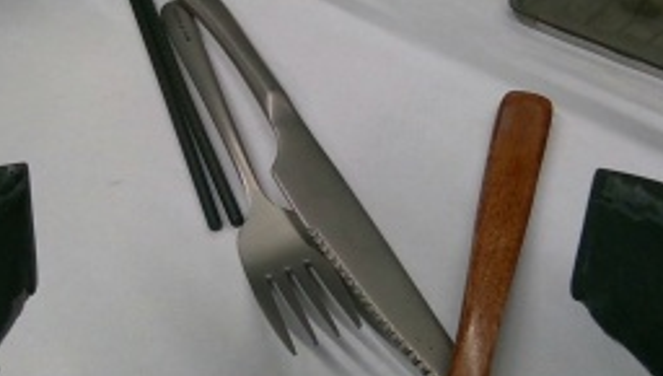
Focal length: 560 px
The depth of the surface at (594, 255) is 3.6 inches.
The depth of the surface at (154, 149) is 8.0 inches.
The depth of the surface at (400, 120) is 7.9 inches.
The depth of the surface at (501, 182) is 6.9 inches.
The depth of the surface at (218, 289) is 6.6 inches.
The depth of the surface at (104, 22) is 10.0 inches.
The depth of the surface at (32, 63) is 9.5 inches.
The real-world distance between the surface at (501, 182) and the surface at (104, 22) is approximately 7.6 inches.
